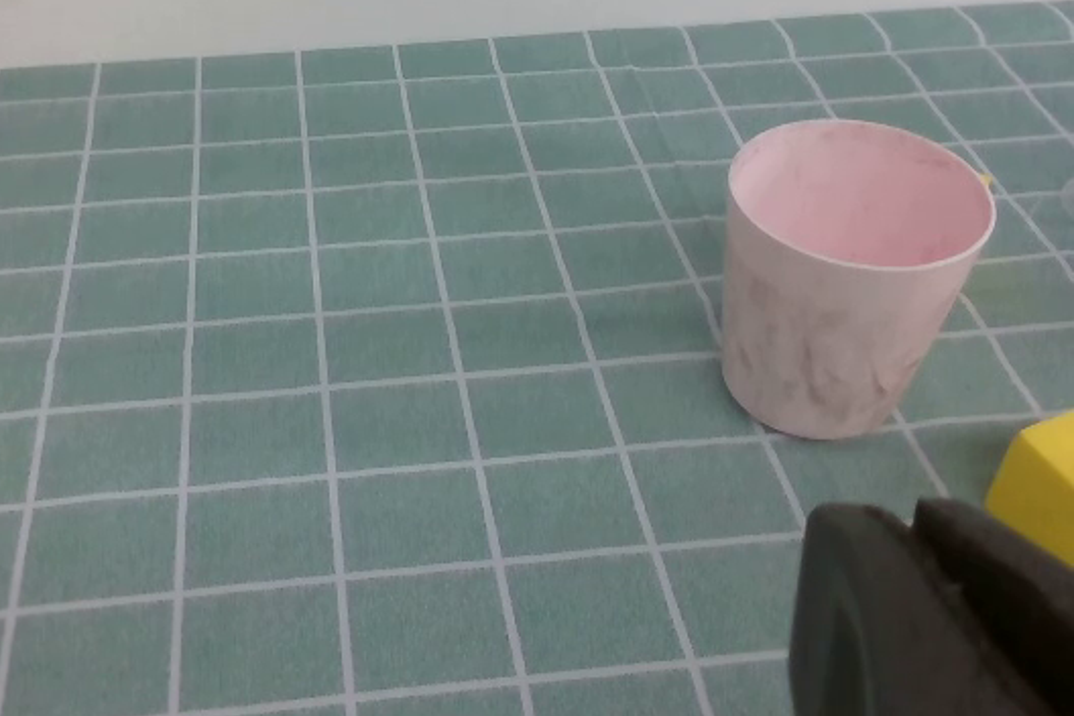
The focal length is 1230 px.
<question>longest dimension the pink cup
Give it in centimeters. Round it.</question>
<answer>11 cm.</answer>
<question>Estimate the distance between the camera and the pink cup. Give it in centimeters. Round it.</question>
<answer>37 cm.</answer>
